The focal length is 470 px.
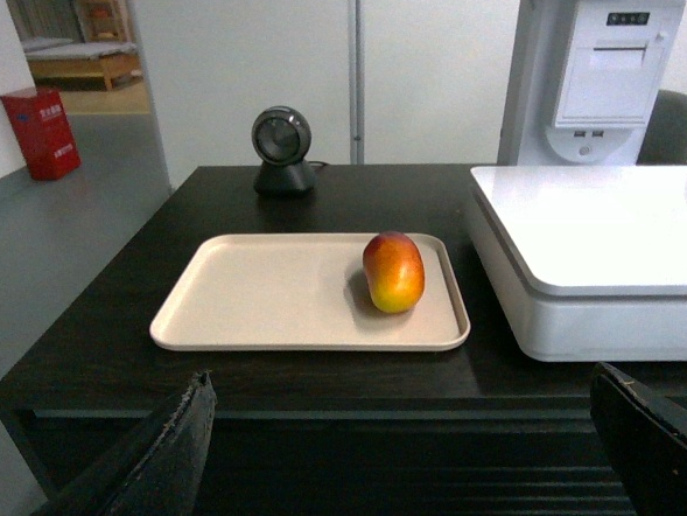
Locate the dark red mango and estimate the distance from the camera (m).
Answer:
(393, 272), 0.450 m

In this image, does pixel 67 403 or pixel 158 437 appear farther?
pixel 67 403

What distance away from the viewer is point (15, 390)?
397 mm

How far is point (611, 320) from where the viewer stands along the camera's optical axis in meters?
0.359

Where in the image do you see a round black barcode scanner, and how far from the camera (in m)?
(282, 151), 0.735 m

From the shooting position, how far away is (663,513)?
0.076 meters

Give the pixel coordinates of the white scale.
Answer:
(603,229)

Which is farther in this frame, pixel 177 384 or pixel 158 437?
pixel 177 384

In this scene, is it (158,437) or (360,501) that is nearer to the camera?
(158,437)

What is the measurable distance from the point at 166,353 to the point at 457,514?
1.006 feet

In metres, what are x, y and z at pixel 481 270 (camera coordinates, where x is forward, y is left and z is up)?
(0.535, -0.159, -0.015)

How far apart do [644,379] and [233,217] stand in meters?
0.539

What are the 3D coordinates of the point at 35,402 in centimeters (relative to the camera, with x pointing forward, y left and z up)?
(39.6, 26.0, -12.2)

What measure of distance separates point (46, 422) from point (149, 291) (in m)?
0.162

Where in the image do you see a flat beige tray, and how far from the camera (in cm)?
(278, 300), 49.4 cm

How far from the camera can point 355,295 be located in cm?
49.8

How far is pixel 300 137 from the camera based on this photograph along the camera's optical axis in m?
0.720

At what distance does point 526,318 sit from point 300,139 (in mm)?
466

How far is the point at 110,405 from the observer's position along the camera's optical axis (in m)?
0.392

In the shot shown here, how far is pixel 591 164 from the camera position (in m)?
0.656

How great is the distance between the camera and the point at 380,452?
0.387m
